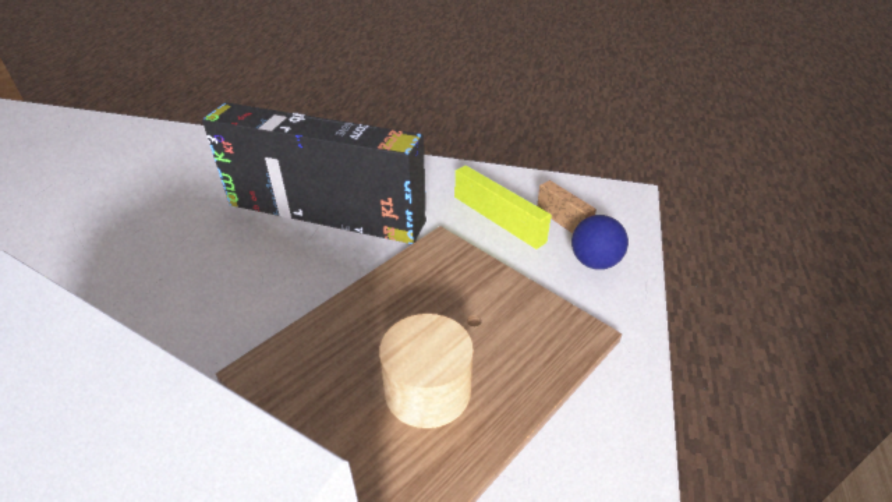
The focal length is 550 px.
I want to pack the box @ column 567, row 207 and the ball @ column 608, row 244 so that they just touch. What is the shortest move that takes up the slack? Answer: 0.8 cm
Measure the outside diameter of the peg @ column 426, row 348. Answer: 5.3 cm
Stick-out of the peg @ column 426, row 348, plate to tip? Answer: 4.0 cm
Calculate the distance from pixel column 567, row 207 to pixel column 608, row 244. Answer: 6.4 cm
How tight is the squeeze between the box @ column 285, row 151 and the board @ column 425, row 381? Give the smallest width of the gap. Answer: 0.6 cm
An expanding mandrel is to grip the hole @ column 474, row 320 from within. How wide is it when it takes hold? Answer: 1.1 cm
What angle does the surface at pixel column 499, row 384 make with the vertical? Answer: 90°
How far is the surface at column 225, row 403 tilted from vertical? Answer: 90°
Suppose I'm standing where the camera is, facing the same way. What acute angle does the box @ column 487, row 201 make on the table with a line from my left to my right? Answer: 48°
